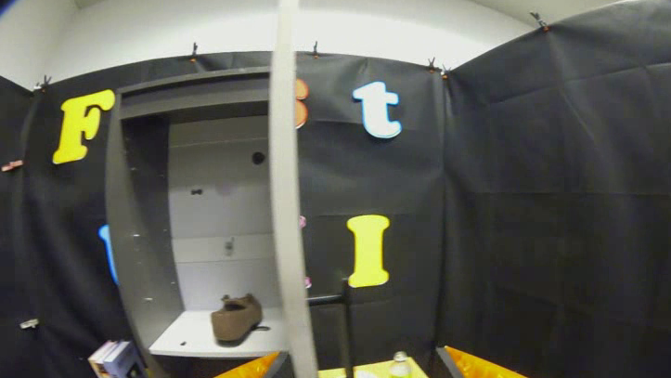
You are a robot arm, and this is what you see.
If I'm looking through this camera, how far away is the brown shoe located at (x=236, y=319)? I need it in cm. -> 56.2 centimetres
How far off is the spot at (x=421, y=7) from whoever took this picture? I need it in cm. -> 135.7 centimetres
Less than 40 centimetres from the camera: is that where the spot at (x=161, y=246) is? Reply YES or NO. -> NO
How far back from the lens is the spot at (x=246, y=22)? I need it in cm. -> 114.5 centimetres
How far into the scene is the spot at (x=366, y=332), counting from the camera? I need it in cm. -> 110.6 centimetres
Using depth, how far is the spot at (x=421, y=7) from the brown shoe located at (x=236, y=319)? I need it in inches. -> 71.1 inches
